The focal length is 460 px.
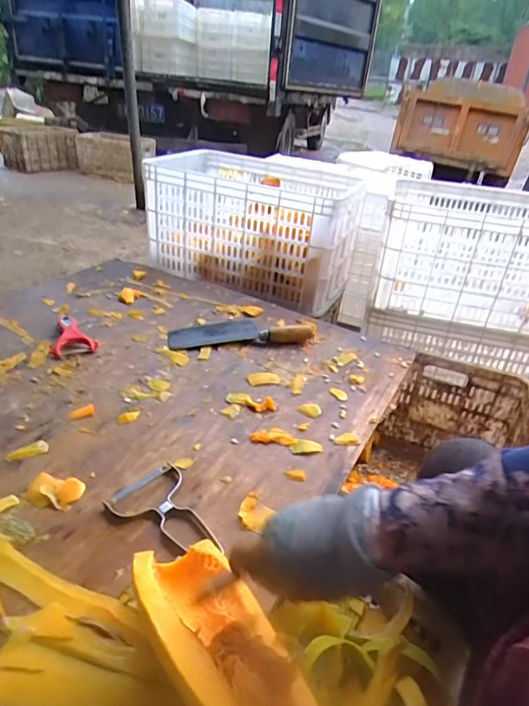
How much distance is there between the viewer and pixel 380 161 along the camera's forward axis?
2119 millimetres

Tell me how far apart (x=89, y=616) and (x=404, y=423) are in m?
0.944

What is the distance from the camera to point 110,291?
1.010 meters

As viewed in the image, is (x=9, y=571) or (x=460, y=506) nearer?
(x=460, y=506)

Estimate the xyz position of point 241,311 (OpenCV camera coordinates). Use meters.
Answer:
(-0.050, -0.089, 0.977)

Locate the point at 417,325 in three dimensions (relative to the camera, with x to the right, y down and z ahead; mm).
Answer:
(408, -74, 1227)

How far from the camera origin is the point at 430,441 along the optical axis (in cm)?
119.0

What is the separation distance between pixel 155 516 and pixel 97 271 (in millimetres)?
768

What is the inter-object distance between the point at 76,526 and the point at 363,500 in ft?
1.099

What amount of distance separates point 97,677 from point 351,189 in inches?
50.35

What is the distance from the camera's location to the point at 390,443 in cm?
124.4

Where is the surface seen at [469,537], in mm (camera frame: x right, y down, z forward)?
(135, 122, 303)

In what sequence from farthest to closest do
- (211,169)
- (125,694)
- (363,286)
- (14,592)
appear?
(363,286) → (211,169) → (14,592) → (125,694)

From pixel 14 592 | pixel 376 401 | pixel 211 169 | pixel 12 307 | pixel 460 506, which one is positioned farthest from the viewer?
pixel 211 169

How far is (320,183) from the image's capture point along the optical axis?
1.343 metres

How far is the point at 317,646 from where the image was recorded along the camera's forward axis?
0.463 meters

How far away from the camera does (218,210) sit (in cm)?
113.3

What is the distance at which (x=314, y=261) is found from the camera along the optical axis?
1099 mm

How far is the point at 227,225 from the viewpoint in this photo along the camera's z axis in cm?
114.5

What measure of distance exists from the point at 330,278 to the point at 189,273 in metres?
0.385

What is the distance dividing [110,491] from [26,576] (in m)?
0.121

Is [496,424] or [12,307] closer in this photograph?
[12,307]

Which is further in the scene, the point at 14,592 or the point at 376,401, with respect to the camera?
the point at 376,401
